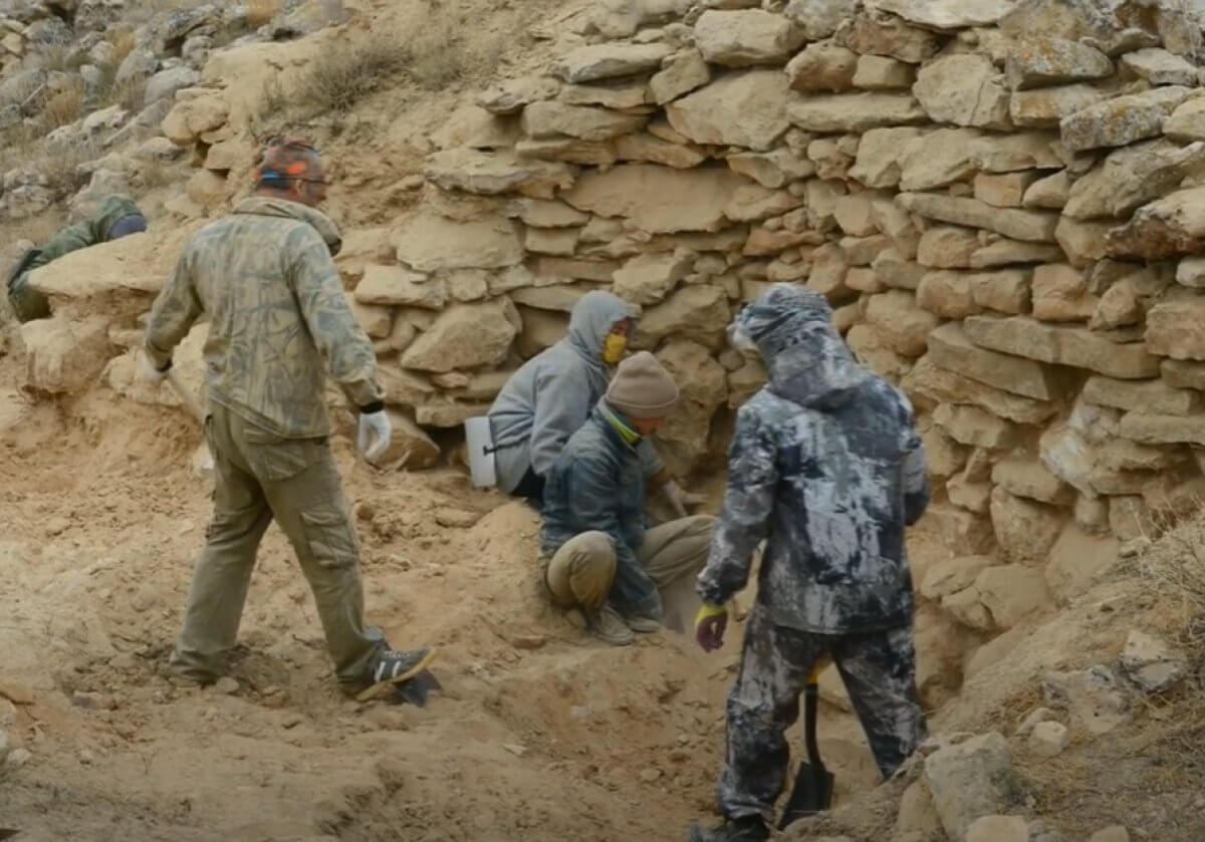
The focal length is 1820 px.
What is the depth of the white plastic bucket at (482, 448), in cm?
849.2
